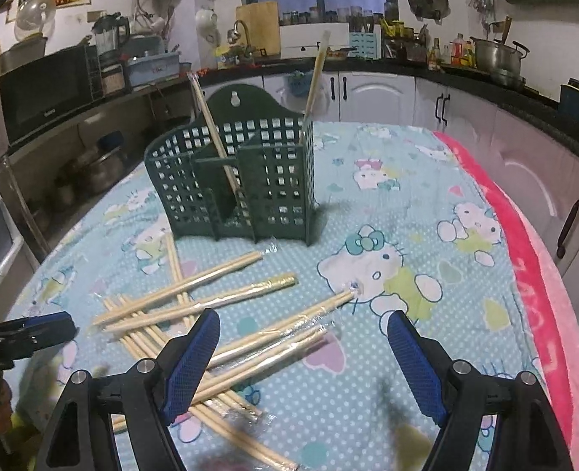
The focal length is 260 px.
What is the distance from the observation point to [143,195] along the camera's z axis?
42.0 centimetres

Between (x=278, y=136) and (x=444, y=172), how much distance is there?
0.29 m

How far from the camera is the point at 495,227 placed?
0.24 metres

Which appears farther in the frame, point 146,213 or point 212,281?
point 146,213

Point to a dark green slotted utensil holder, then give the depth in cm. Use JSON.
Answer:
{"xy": [238, 184], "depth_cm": 25.9}

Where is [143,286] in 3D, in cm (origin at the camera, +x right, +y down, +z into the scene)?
(-15.7, 5.2, 24.1)

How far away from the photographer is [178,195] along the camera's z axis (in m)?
0.27

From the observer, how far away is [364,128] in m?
0.57

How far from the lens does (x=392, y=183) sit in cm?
35.4

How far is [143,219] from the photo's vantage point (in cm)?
34.9

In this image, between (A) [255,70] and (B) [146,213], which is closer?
(B) [146,213]

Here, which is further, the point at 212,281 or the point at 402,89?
the point at 402,89

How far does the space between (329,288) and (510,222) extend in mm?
269

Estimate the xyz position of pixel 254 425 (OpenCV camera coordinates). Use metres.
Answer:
(-0.025, 0.121, 0.132)

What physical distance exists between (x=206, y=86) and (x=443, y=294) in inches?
61.74

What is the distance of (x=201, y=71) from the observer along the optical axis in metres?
1.24

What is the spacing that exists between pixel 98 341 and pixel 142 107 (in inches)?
64.91

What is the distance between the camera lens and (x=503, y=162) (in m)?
0.42
